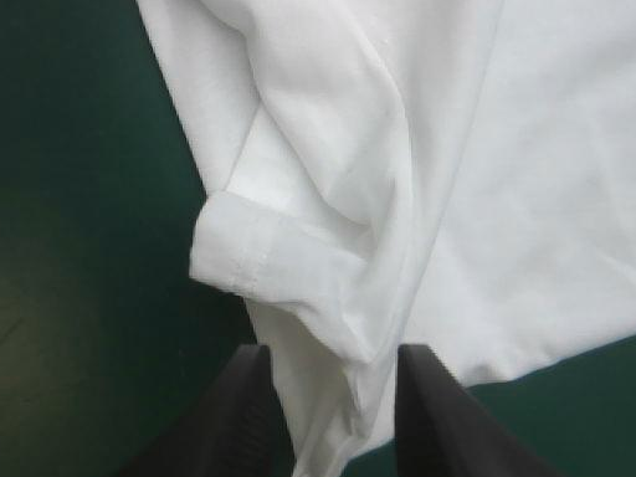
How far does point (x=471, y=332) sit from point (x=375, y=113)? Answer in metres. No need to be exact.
0.09
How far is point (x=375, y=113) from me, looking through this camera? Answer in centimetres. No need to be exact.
23
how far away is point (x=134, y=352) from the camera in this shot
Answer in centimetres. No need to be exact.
23
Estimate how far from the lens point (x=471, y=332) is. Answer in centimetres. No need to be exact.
24
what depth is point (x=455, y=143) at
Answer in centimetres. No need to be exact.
23
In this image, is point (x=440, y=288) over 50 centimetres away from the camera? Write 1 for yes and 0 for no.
0
